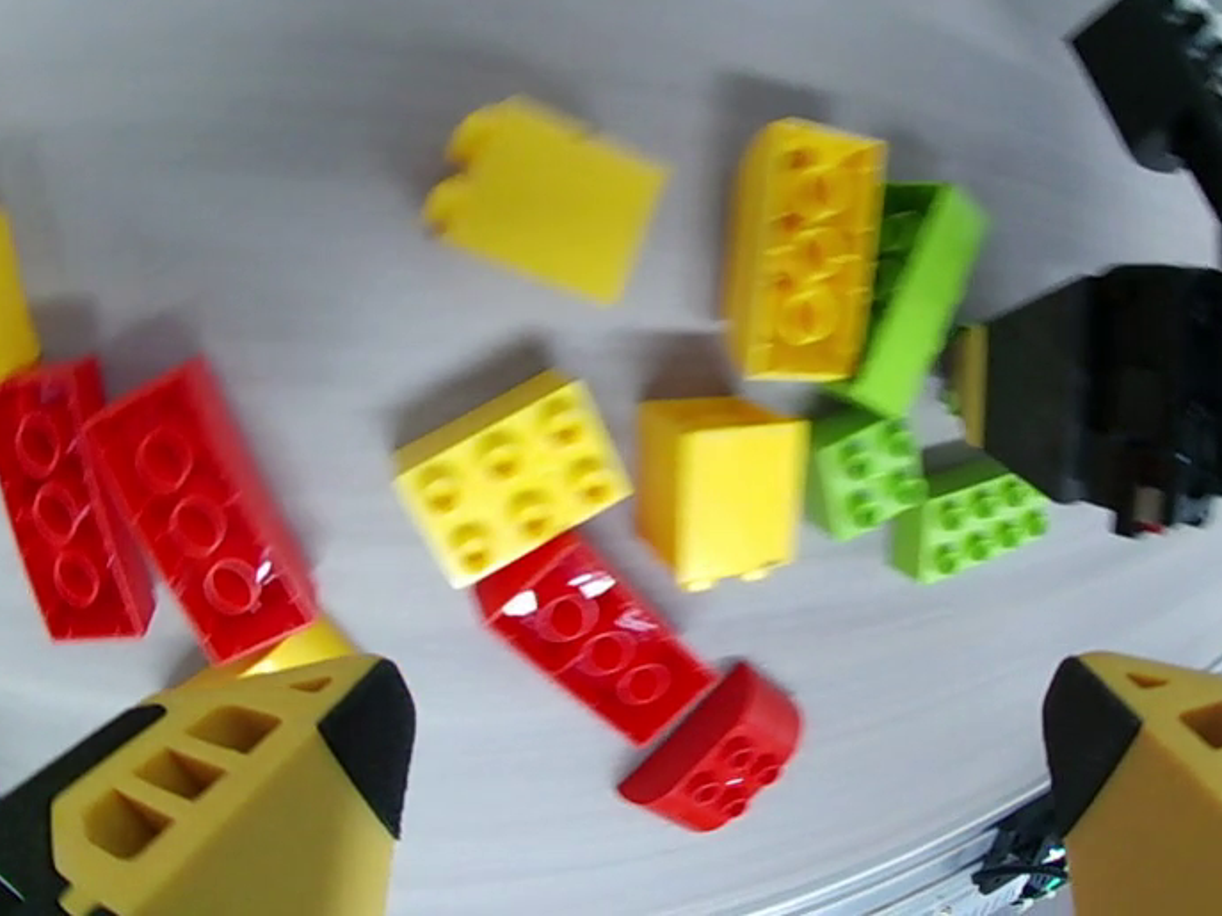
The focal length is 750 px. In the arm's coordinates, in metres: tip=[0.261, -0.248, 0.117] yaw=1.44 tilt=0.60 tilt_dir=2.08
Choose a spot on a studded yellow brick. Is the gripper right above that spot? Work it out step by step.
Studded yellow brick: pixel (504, 477)
Where the gripper would land: (526, 526)
Offset right in the image ~ -0.004 m
Offset up in the image ~ 0.012 m
Image right, in the arm's axes = (cos(yaw), sin(yaw)) = (cos(1.44), sin(1.44)) = (0.130, 0.991)
Image up, in the arm's axes = (-sin(yaw), cos(yaw)) = (-0.991, 0.130)
Move = offset right * image right + offset up * image up = -0.004 * (0.130, 0.991) + 0.012 * (-0.991, 0.130) = (-0.012, -0.002) m
Target = tip + move = (0.261, -0.248) + (-0.012, -0.002) = (0.249, -0.250) m
Distance to move = sqrt((-0.012)**2 + (-0.002)**2) = 0.012 m
Lined up (within 0.02 m)? 0.012 < 0.02, so yes
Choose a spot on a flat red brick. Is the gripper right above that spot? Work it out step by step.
Flat red brick: pixel (593, 634)
Where the gripper would land: (526, 526)
Offset right in the image ~ 0.015 m
Offset up in the image ~ -0.032 m
Image right, in the arm's axes = (cos(yaw), sin(yaw)) = (cos(1.44), sin(1.44)) = (0.130, 0.991)
Image up, in the arm's axes = (-sin(yaw), cos(yaw)) = (-0.991, 0.130)
Move = offset right * image right + offset up * image up = 0.015 * (0.130, 0.991) + (-0.032) * (-0.991, 0.130) = (0.034, 0.011) m
Target = tip + move = (0.261, -0.248) + (0.034, 0.011) = (0.295, -0.237) m
Distance to move = sqrt(0.034**2 + 0.011**2) = 0.036 m
Lined up (within 0.02 m)? 0.036 >= 0.02, so no
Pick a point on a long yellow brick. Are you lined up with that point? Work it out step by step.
Long yellow brick: pixel (804, 246)
Where the gripper would land: (526, 526)
Offset right in the image ~ 0.077 m
Offset up in the image ~ 0.064 m
Image right, in the arm's axes = (cos(yaw), sin(yaw)) = (cos(1.44), sin(1.44)) = (0.130, 0.991)
Image up, in the arm's axes = (-sin(yaw), cos(yaw)) = (-0.991, 0.130)
Move = offset right * image right + offset up * image up = 0.077 * (0.130, 0.991) + 0.064 * (-0.991, 0.130) = (-0.053, 0.085) m
Target = tip + move = (0.261, -0.248) + (-0.053, 0.085) = (0.208, -0.163) m
Distance to move = sqrt((-0.053)**2 + 0.085**2) = 0.100 m
Lined up (within 0.02 m)? 0.100 >= 0.02, so no
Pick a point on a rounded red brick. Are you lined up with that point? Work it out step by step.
Rounded red brick: pixel (719, 747)
Where the gripper would land: (526, 526)
Offset right in the image ~ 0.053 m
Offset up in the image ~ -0.084 m
Image right, in the arm's axes = (cos(yaw), sin(yaw)) = (cos(1.44), sin(1.44)) = (0.130, 0.991)
Image up, in the arm's axes = (-sin(yaw), cos(yaw)) = (-0.991, 0.130)
Move = offset right * image right + offset up * image up = 0.053 * (0.130, 0.991) + (-0.084) * (-0.991, 0.130) = (0.090, 0.042) m
Target = tip + move = (0.261, -0.248) + (0.090, 0.042) = (0.351, -0.206) m
Distance to move = sqrt(0.090**2 + 0.042**2) = 0.099 m
Lined up (within 0.02 m)? 0.099 >= 0.02, so no
